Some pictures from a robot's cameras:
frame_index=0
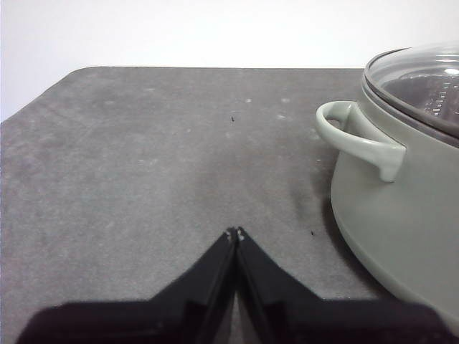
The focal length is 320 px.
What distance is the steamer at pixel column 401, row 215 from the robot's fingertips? 12.6 centimeters
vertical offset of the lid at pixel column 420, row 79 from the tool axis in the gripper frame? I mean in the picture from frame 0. 4.7 centimeters up
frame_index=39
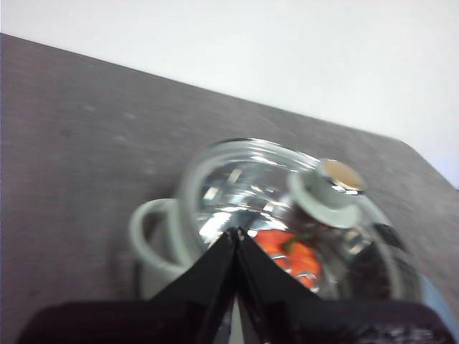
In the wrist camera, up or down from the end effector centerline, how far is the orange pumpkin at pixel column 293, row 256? 12.3 centimeters down
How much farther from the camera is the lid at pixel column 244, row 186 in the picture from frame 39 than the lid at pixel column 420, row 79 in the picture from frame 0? 7.7 centimeters
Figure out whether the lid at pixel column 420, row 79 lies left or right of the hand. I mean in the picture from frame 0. right
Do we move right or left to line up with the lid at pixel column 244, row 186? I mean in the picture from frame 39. right
